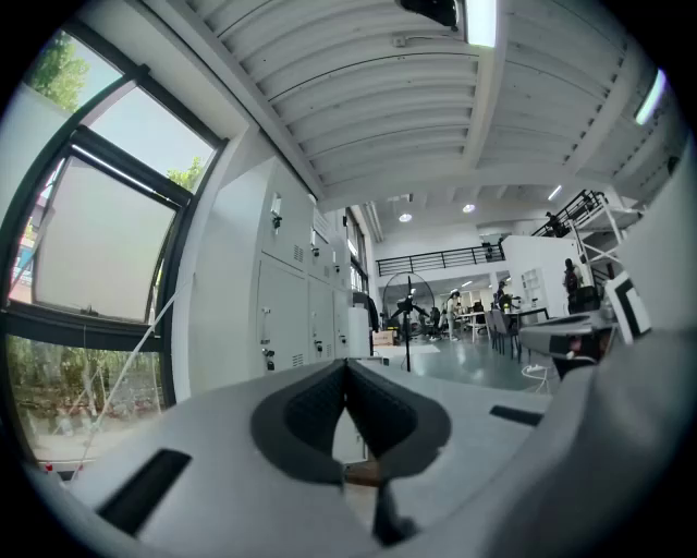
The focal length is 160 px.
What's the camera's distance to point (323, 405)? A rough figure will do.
0.08 m

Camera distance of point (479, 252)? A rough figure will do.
5.37 m

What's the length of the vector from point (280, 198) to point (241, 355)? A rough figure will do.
0.57 m

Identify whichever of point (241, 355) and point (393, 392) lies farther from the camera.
Point (241, 355)

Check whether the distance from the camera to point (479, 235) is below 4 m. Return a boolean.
False

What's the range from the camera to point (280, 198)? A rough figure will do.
0.59 m

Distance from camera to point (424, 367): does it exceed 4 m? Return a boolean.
False

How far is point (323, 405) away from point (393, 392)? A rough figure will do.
0.04 m

